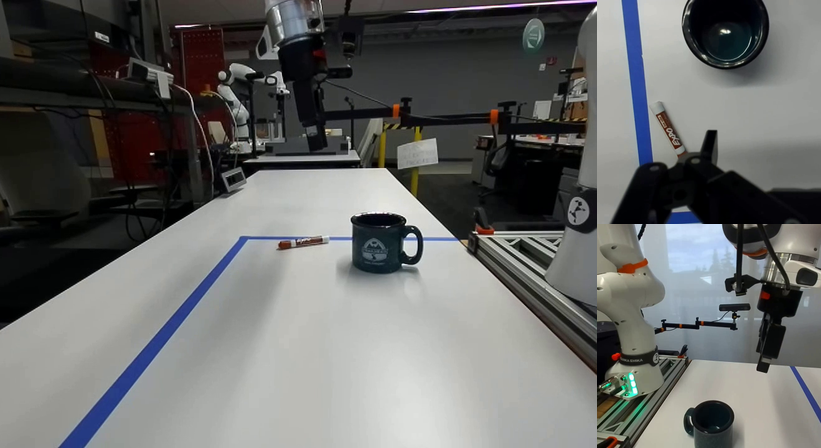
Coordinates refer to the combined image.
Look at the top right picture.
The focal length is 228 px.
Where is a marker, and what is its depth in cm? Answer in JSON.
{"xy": [668, 127], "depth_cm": 37.0}
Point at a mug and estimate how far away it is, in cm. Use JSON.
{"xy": [727, 40], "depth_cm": 34.9}
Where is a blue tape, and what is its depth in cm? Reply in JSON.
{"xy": [635, 77], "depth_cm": 36.7}
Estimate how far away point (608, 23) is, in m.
0.35
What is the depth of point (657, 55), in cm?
36.3
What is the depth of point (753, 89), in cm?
37.6
